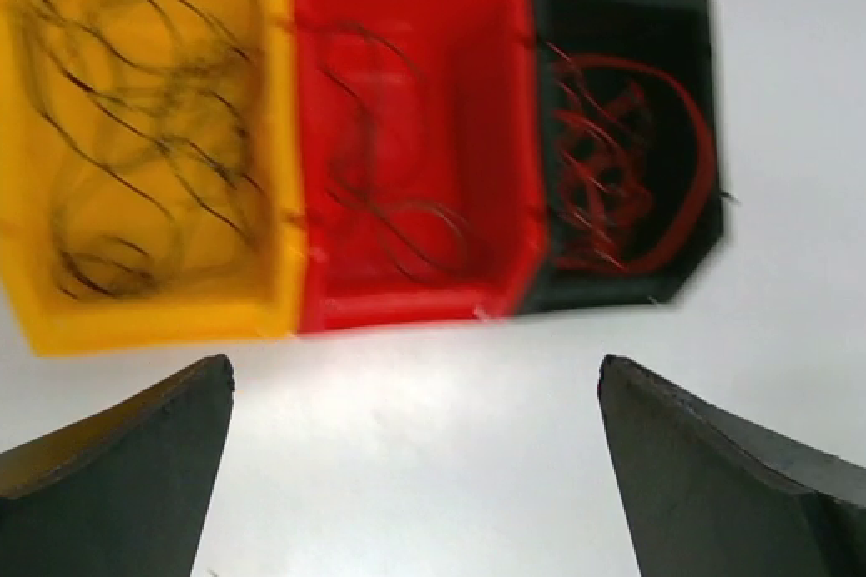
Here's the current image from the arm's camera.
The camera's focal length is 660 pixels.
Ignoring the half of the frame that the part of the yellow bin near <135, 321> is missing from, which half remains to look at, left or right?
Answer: Left.
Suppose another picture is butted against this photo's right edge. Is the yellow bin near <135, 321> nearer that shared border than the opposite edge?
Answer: No.
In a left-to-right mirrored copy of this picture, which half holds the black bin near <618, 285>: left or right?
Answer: Left.
